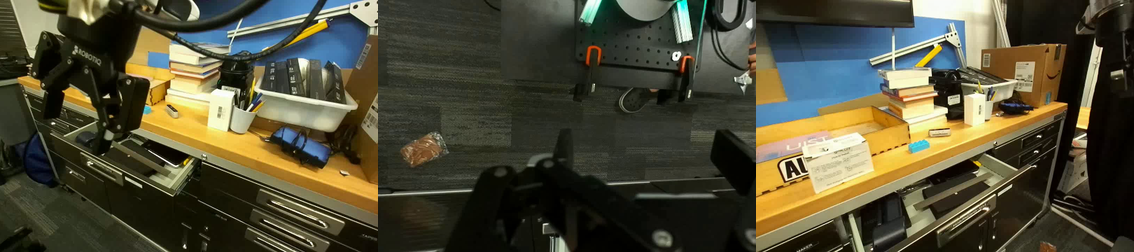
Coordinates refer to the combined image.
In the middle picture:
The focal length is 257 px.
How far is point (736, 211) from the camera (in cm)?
7.9
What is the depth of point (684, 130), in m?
1.613
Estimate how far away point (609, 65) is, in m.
0.586
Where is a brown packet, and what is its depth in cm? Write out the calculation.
Pixel: (423, 151)
Edge pixels: (418, 138), (429, 161)
Apparent size = √((429 − 418)² + (161 − 138)²) = 25 px
True size ≈ 11.4 cm
Depth = focal length × true size / apparent size = 257 × 11.4 / 25 = 117.2 cm
